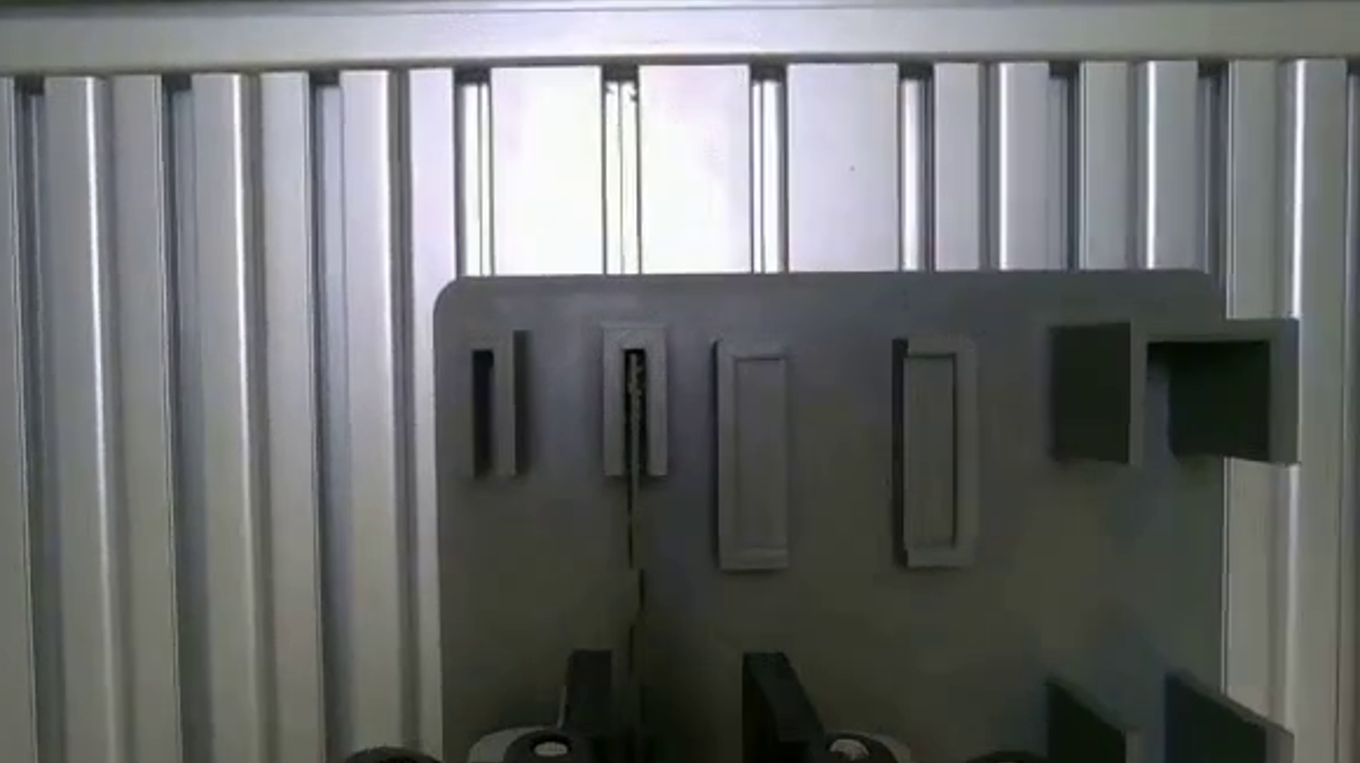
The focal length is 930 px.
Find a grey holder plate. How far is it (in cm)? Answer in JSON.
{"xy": [921, 490], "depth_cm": 23.4}
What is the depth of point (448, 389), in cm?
23.9
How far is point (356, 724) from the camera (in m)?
0.251
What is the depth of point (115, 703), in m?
0.251
